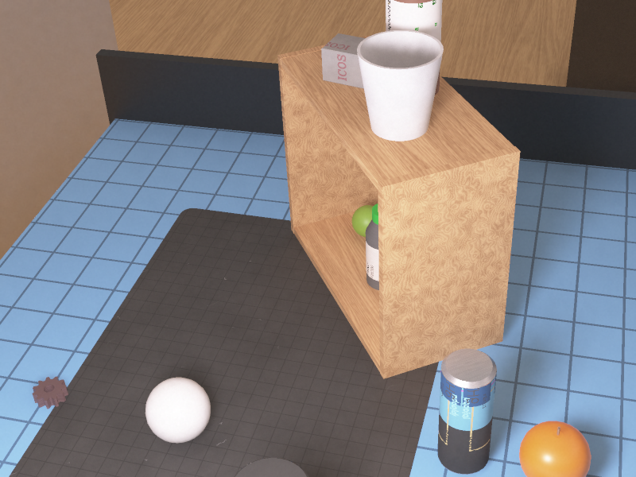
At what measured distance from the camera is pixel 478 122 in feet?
3.43

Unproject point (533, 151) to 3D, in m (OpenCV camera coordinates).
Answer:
(0.319, -0.129, 1.454)

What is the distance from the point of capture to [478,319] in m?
1.12

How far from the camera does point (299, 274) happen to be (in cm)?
127.4

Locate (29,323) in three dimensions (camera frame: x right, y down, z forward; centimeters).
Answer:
(-35.9, 10.6, 122.3)

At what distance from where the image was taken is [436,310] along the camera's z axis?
108.6 centimetres

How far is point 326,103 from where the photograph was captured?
1093 mm

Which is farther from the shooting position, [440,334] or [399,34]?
[440,334]

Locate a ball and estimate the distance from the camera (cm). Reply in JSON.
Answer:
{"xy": [177, 409], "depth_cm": 101.4}

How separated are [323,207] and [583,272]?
35.2 centimetres

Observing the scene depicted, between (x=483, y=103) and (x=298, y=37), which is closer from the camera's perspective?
(x=483, y=103)

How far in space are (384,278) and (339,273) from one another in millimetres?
230

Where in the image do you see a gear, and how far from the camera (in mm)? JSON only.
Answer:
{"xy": [50, 392], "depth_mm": 1108}

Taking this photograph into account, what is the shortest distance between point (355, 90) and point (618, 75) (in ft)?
7.04

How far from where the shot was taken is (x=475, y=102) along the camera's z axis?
1430 mm

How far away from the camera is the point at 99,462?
40.99 inches

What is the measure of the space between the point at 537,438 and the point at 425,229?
0.771 ft

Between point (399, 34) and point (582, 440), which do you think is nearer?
point (582, 440)

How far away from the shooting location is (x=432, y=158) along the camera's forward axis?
0.99 meters
